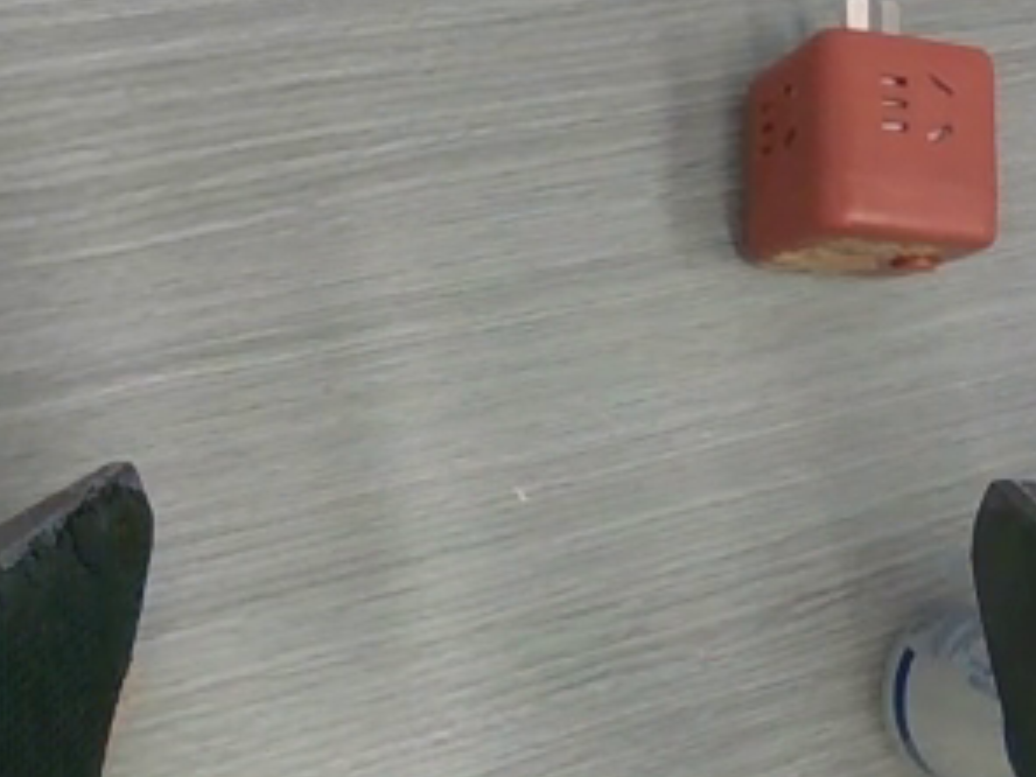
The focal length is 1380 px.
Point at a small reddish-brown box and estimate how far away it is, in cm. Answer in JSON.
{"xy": [869, 141], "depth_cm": 36.6}
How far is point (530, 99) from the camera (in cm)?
39.8
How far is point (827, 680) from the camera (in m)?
0.40
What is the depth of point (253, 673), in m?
0.35
